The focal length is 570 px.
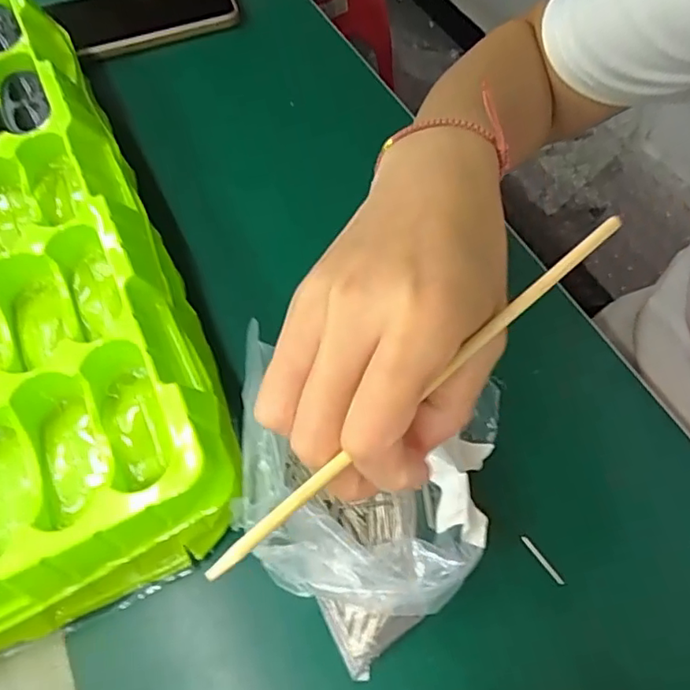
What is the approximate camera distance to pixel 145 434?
25.6cm

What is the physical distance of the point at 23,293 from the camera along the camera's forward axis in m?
0.299

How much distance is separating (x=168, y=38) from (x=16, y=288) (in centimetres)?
26.2

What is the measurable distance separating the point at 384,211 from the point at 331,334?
0.054 meters

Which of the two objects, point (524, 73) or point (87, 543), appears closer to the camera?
point (87, 543)

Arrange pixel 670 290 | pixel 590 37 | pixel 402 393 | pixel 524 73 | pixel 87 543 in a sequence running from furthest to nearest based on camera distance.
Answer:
pixel 670 290 → pixel 524 73 → pixel 590 37 → pixel 87 543 → pixel 402 393

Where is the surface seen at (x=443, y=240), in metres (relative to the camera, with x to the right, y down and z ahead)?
(0.032, -0.034, 0.187)

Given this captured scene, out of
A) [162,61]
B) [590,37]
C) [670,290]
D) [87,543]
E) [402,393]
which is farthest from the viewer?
[162,61]

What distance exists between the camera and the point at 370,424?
0.169m

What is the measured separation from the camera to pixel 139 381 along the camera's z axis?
0.273 metres

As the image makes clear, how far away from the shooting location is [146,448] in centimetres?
25.3

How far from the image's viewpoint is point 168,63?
461 mm

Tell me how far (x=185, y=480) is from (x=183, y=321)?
0.097 metres

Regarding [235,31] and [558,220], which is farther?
[558,220]

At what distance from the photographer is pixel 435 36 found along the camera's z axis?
152.4 cm

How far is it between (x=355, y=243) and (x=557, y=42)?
20.4cm

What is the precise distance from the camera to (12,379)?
24.8 centimetres

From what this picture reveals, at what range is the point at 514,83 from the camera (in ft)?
1.094

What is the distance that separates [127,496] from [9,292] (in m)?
0.146

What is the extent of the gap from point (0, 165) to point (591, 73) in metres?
0.332

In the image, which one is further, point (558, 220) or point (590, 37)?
point (558, 220)

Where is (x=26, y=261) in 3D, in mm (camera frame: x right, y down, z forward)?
(-161, -42, 290)

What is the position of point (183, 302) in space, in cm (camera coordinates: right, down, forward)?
(-8.6, -2.3, 30.7)
